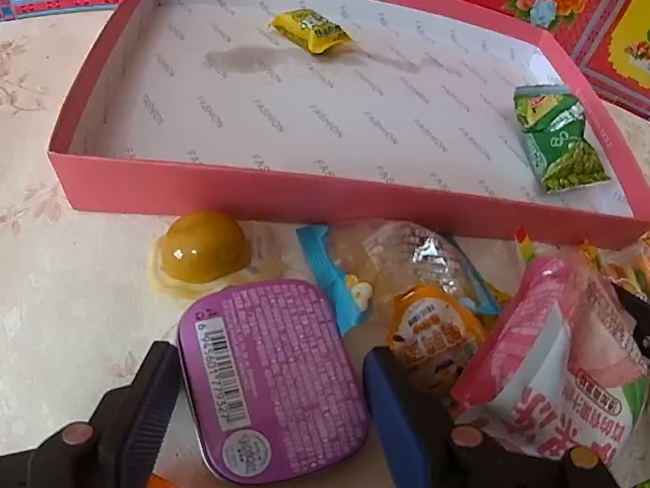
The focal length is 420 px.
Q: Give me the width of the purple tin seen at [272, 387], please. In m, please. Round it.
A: I'd say 0.05 m.
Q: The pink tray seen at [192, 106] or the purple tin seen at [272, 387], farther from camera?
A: The pink tray is more distant.
